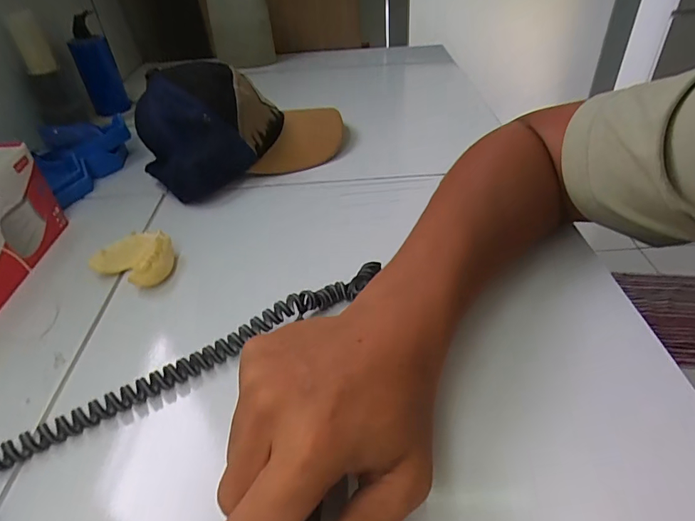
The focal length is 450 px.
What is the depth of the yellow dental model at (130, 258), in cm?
37.7
